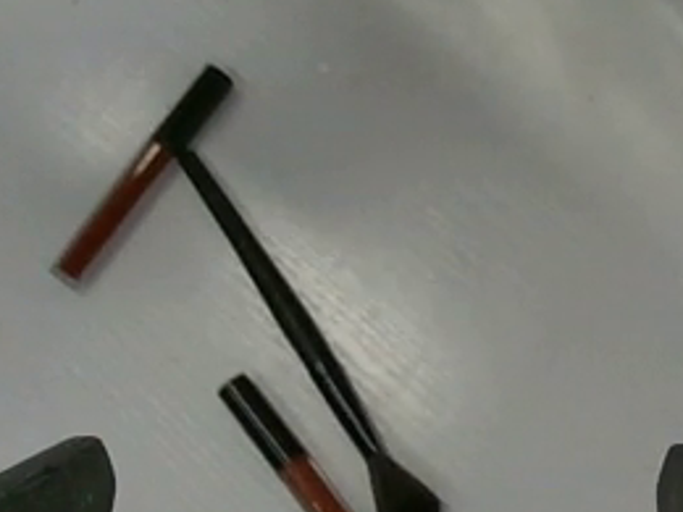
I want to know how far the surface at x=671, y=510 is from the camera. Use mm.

About 139 millimetres.

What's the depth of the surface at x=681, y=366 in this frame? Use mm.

About 365 millimetres.

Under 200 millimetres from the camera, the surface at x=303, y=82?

No.

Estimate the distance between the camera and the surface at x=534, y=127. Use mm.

About 399 millimetres.

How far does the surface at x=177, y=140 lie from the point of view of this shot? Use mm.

About 415 millimetres.

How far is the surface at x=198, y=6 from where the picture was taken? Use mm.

About 439 millimetres.

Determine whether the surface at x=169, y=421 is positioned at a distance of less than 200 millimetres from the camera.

No.

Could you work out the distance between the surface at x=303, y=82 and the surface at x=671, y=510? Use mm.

About 307 millimetres.

